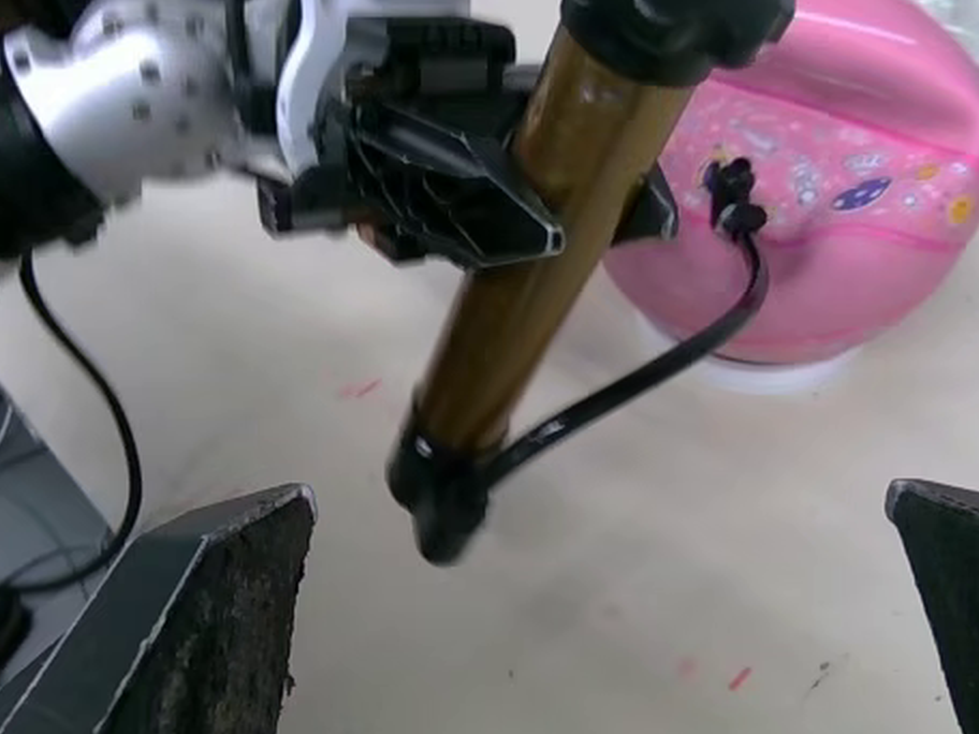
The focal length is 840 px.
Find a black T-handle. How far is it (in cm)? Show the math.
Location: (664, 13)
Opposite edges: (563, 18), (791, 18)
Apparent size = 791 - 563 = 228 px
Real size ≈ 3.9 cm
Distance from the camera = focal length * real size / apparent size = 840 * 3.9 / 228 = 14.4 cm
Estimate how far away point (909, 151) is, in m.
0.33
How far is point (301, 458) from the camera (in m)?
0.37
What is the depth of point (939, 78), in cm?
31.4
